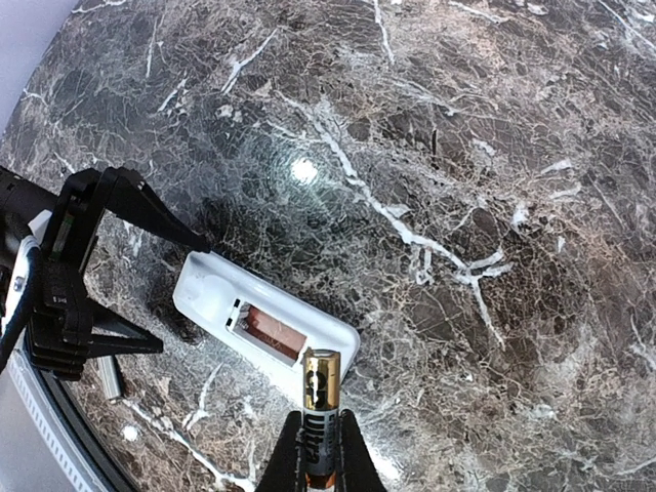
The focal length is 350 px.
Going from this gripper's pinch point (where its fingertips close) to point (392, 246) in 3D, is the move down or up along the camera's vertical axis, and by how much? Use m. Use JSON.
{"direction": "up", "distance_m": 0.052}

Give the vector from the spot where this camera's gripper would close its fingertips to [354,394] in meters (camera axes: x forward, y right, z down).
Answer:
(0.110, 0.022, 0.039)

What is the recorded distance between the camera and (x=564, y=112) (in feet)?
0.58

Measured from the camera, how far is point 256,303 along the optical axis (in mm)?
210

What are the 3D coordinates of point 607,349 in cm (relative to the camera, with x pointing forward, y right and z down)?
(15.6, 17.5, 6.2)

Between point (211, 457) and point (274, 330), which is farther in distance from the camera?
point (211, 457)

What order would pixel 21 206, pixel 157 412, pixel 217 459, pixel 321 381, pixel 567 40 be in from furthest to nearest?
pixel 157 412 → pixel 217 459 → pixel 567 40 → pixel 21 206 → pixel 321 381

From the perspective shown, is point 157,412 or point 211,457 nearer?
point 211,457

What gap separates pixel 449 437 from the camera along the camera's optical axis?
0.597 feet

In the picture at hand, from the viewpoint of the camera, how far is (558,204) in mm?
176

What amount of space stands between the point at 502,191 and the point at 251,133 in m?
0.18

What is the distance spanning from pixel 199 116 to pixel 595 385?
34.6 centimetres

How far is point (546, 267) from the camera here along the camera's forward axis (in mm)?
175

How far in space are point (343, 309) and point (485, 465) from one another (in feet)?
0.45

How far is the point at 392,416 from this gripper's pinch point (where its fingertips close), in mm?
122

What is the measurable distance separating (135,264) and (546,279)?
304 millimetres

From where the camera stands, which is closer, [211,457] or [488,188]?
[488,188]

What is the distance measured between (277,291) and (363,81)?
152 millimetres

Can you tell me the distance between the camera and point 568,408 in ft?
0.53

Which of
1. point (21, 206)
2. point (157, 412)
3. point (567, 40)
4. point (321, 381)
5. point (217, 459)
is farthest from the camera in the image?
point (157, 412)

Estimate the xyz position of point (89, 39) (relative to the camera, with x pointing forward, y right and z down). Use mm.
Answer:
(358, -318, -289)

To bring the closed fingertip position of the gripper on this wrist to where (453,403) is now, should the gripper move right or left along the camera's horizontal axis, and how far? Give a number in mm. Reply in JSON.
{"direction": "right", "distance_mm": 80}

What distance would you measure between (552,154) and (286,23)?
0.738 ft

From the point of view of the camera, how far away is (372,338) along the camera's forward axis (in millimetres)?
204

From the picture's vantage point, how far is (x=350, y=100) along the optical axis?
0.735 ft

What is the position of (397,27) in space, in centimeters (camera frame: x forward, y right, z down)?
(21.8, 5.8, -16.1)

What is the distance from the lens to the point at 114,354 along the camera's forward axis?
0.20m
